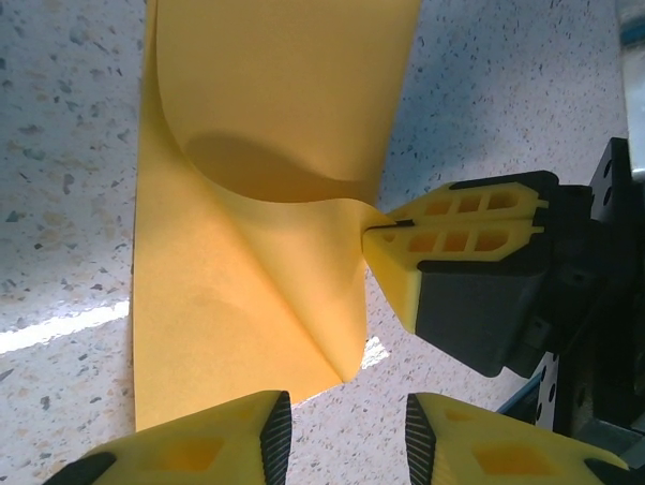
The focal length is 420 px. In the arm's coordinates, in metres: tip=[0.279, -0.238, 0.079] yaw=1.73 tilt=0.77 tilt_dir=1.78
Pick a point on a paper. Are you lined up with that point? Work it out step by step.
Paper: pixel (270, 96)
Where the gripper would land if lowered vertically: (205, 296)
Gap right in the image ≈ 0.030 m
Gap up in the image ≈ 0.061 m
Image right, in the arm's axes = (cos(yaw), sin(yaw)) = (cos(1.73), sin(1.73)) = (-0.159, 0.987)
Image up, in the arm's axes = (-sin(yaw), cos(yaw)) = (-0.987, -0.159)
Move = gap right × image right + gap up × image up = 0.030 × (-0.159, 0.987) + 0.061 × (-0.987, -0.159) = (-0.065, 0.020) m
Target = tip + move = (0.279, -0.238) + (-0.065, 0.020) = (0.214, -0.218) m
Length of the move = √((-0.065)² + 0.020²) = 0.068 m
Lined up (within 0.02 m)? 0.068 ≥ 0.02, so no
